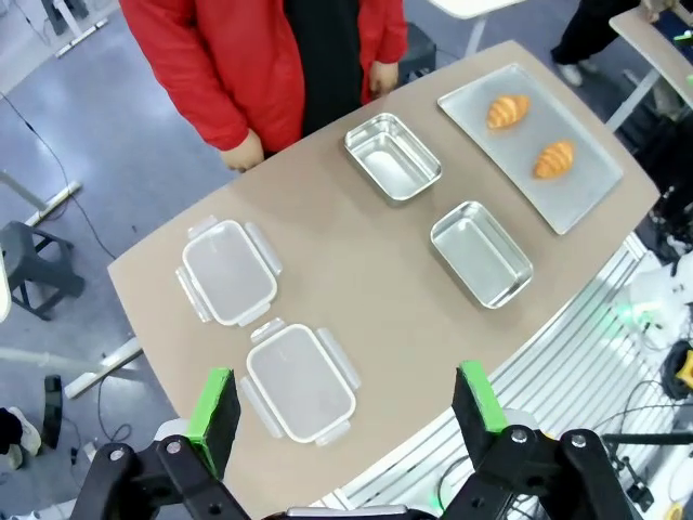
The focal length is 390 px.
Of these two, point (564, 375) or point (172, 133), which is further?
point (172, 133)

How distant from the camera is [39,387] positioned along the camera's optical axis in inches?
56.95

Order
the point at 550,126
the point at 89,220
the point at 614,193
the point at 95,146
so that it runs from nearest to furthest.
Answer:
the point at 614,193 → the point at 550,126 → the point at 89,220 → the point at 95,146

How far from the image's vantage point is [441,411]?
2.083 ft

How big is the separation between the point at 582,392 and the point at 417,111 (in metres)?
0.753

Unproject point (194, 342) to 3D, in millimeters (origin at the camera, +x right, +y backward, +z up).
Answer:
(-275, -667, -139)

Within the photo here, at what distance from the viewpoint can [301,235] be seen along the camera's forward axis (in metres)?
0.732

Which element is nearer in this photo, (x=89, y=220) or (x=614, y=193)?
(x=614, y=193)

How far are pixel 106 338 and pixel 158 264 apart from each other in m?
1.153

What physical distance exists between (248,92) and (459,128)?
0.461 meters

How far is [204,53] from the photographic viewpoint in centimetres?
55.3

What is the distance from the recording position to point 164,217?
68.08 inches

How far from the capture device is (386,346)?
67.0 centimetres

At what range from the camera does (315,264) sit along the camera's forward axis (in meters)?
0.714

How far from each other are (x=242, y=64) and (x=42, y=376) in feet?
5.937

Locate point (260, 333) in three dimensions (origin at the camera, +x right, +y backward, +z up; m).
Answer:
(-0.151, -0.674, -0.118)

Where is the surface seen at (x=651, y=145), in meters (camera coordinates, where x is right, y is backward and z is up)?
(1.862, -1.802, 0.733)

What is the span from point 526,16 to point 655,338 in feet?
8.325

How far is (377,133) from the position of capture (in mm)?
792

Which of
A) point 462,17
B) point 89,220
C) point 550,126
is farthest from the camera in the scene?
point 89,220

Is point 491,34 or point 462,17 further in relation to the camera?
point 491,34

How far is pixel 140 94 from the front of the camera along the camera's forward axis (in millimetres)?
1983

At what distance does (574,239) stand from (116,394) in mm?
1785
